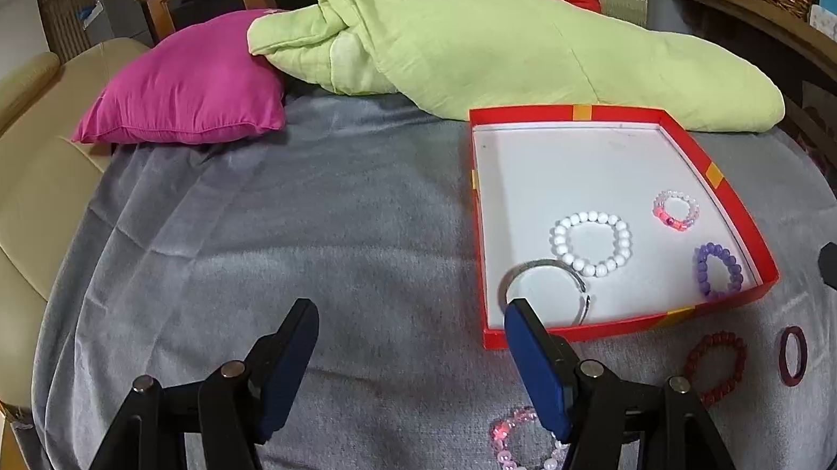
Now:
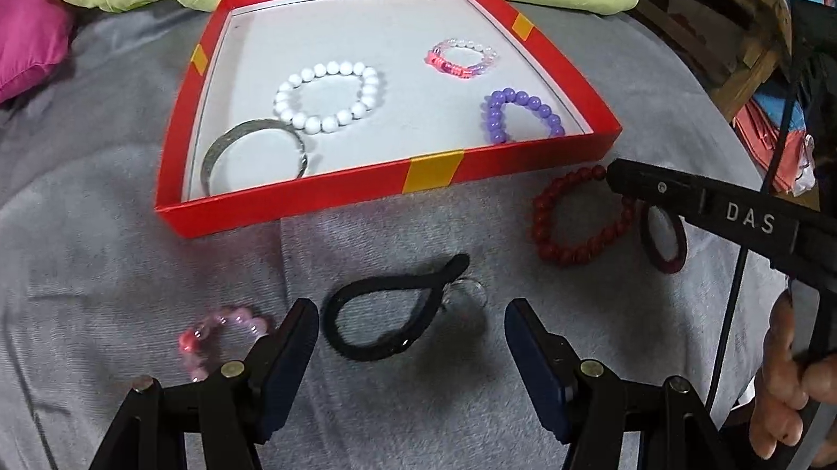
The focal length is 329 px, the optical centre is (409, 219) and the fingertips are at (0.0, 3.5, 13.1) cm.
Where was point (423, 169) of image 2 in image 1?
[670, 318]
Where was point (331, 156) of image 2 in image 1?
[601, 298]
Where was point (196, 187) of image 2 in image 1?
[496, 310]
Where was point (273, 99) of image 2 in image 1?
[550, 238]
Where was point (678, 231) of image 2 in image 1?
[803, 351]
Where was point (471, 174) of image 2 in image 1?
[690, 318]
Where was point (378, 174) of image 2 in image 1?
[645, 322]
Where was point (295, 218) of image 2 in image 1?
[579, 343]
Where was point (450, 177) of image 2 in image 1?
[679, 320]
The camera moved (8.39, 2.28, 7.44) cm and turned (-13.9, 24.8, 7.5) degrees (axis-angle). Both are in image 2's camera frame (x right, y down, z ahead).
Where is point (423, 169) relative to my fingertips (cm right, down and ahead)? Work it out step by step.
Same point in image 1: (670, 318)
Lens distortion: too large to triangulate
Estimated depth ≈ 15.0 cm
Right of the camera = (x − centre x) × depth ÷ focal length = (423 − 409) × 15.0 ÷ 329 = 0.6 cm
Down from the camera = (y − centre y) × depth ÷ focal length = (169 − 219) × 15.0 ÷ 329 = -2.3 cm
From the fingertips = (right, down, depth) − fingertips = (0.6, -2.3, 15.0) − (0.0, 3.5, 13.1) = (0.6, -5.8, 1.9) cm
Would the fingertips close on that exact spot? no
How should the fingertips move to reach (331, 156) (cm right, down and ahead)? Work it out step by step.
Same point in image 1: (601, 298)
Lens distortion: too large to triangulate
Estimated depth ≈ 17.2 cm
Right of the camera ≈ -4.2 cm
Down from the camera ≈ -3.4 cm
From the fingertips = (right, down, depth) − fingertips = (-4.2, -3.4, 17.2) − (0.0, 3.5, 13.1) = (-4.2, -6.9, 4.1) cm
Would the fingertips close on that exact spot? no
